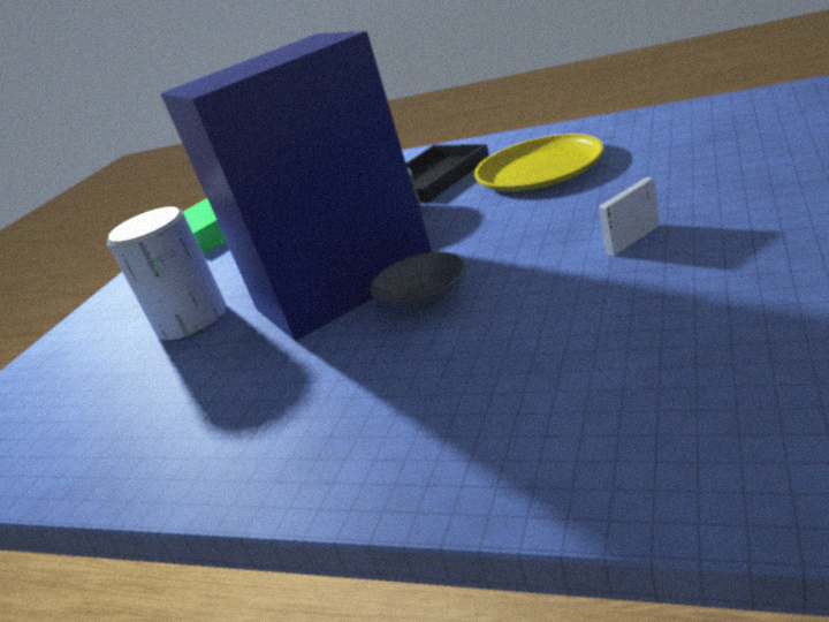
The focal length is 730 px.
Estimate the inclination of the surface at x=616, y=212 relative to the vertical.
0 degrees
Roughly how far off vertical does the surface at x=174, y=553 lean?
0 degrees
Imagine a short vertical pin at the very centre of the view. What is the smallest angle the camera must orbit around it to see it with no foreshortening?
28 degrees
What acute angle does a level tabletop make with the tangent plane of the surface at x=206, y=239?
90 degrees
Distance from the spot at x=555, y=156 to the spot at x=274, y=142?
0.38 metres
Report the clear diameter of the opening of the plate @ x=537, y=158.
0.14 metres
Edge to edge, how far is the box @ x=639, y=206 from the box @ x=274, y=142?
0.16 metres
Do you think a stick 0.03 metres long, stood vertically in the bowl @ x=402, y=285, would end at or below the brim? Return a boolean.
false
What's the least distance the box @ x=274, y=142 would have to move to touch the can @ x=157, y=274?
0.03 metres
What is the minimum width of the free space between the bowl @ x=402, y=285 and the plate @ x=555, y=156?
0.16 metres
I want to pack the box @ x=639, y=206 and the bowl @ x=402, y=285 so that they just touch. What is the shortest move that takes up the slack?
0.12 metres
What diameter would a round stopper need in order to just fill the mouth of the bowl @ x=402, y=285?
0.08 metres
